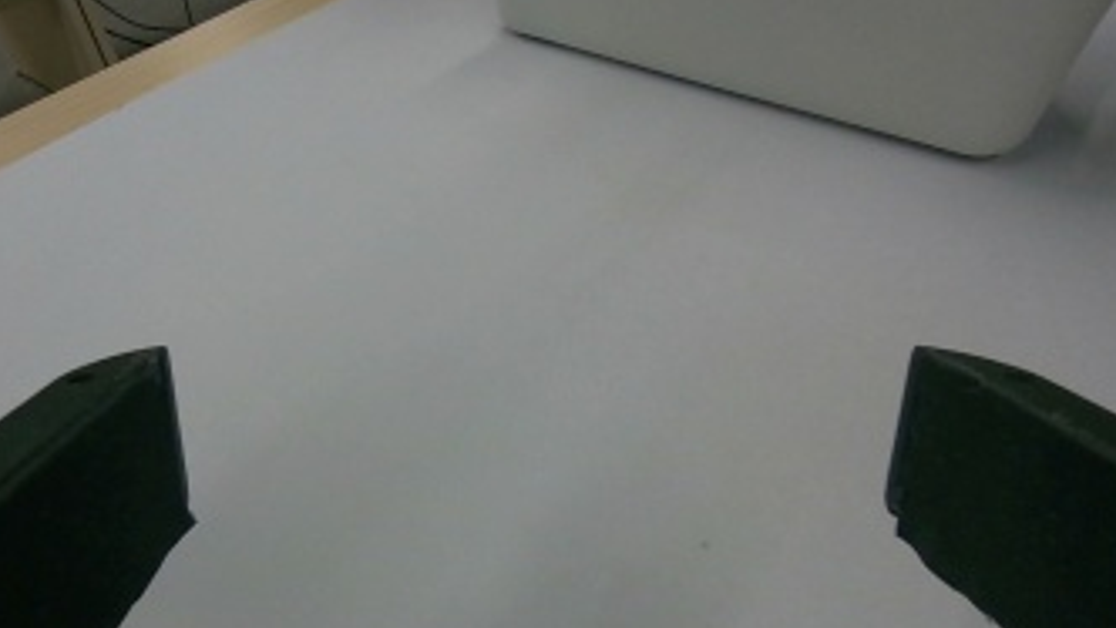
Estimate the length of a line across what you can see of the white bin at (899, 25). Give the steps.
Physical size ≈ 24.0 cm
Edge pixels: (532, 35), (1087, 35)
Apparent size = 1087 − 532 = 555 px
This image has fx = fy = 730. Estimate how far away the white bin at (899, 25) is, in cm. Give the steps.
Depth = focal length × physical size ÷ apparent size = 730 × 24.0 ÷ 555 = 31.6 cm
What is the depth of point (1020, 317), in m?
0.249
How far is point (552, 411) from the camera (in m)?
0.232
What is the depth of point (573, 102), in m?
0.366
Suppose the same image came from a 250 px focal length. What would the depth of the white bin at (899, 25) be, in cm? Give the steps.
Depth = focal length × physical size ÷ apparent size = 250 × 24.0 ÷ 555 = 10.8 cm
